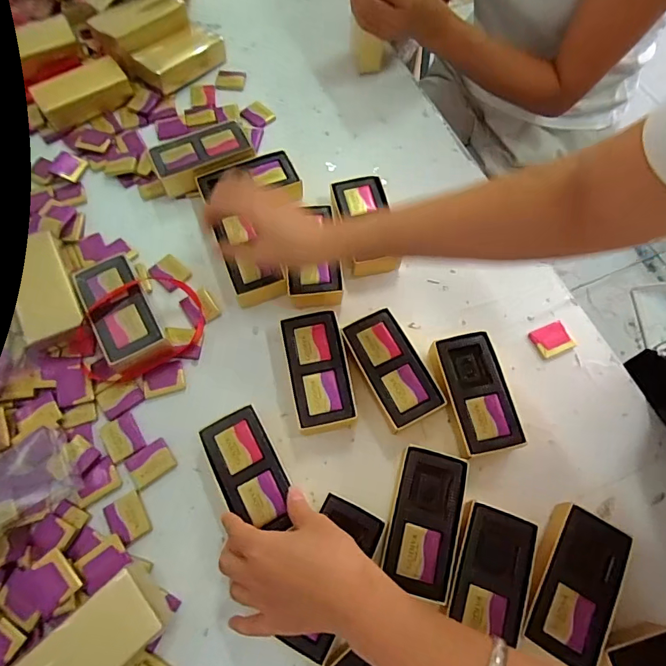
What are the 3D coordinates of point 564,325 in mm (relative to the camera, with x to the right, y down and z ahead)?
(250, -8, 467)

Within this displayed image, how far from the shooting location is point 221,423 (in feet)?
1.299

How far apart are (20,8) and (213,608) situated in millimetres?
829

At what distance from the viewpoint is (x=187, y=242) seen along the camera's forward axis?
514 millimetres

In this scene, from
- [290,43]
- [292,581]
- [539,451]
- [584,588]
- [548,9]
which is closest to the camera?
[292,581]

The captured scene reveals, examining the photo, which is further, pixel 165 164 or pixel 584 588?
pixel 165 164

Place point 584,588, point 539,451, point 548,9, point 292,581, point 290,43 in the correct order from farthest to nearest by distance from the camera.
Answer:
point 290,43, point 548,9, point 539,451, point 584,588, point 292,581

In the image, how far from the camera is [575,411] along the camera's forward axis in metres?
0.433

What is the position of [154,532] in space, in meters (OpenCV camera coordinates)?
(-0.158, 0.177, 0.382)

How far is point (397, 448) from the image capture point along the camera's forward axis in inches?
16.35

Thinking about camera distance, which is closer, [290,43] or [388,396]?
[388,396]

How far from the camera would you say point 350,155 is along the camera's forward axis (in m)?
0.566

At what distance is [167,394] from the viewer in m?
0.433

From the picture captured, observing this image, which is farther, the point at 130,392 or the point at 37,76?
the point at 37,76

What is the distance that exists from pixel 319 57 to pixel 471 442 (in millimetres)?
580

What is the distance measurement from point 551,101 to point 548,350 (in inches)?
15.52

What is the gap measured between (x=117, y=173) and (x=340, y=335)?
35.3cm

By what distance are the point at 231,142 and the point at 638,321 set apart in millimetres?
1268

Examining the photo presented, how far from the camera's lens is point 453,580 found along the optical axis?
34.9 centimetres

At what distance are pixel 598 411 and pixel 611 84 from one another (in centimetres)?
54.5

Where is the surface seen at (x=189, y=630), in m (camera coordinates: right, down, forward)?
(-0.119, 0.247, 0.357)

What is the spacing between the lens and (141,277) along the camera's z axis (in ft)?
1.573

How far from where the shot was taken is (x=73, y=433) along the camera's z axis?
16.14 inches
